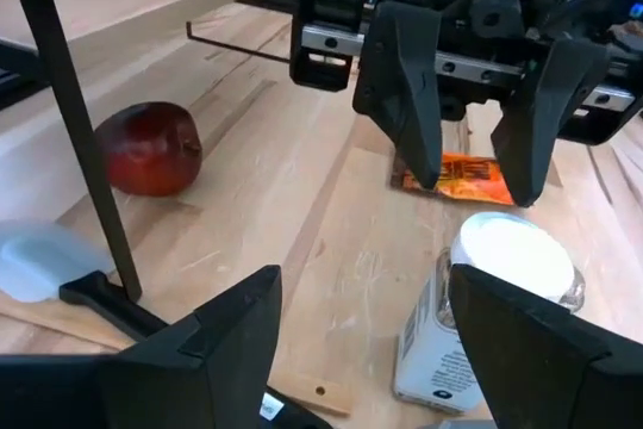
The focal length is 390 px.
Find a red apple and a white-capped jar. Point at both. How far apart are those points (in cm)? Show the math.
Red apple: at (153, 150), depth ~ 26.0 cm
White-capped jar: at (512, 253), depth ~ 14.9 cm
Gap across the image ~ 19.7 cm
Depth gap = 26.0 - 14.9 = 11.1 cm
Distance = sqrt(gap across the image**2 + depth gap**2) = sqrt(19.7**2 + 11.1**2) = 22.6 cm
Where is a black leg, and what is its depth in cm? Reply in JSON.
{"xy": [88, 155], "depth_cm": 15.9}
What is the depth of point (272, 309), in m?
0.094
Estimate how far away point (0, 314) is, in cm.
21.0
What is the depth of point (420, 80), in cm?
16.4
